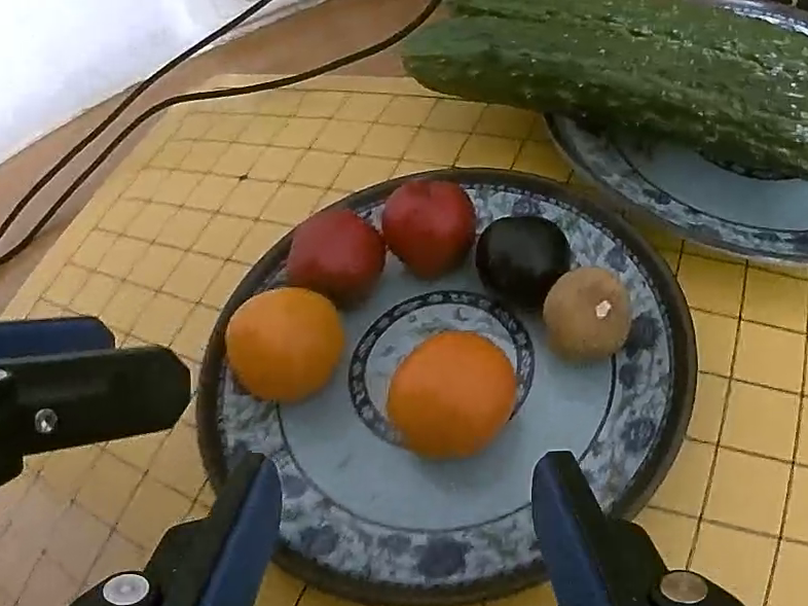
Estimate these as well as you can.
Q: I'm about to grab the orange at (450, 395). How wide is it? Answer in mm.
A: 34 mm.
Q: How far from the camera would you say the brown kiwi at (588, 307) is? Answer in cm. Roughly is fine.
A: 16 cm.
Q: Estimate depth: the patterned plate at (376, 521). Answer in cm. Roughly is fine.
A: 16 cm.
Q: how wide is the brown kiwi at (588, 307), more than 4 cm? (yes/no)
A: No.
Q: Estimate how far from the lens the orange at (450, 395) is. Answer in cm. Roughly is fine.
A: 15 cm.
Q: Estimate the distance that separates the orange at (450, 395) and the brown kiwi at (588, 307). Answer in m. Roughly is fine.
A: 0.04 m.
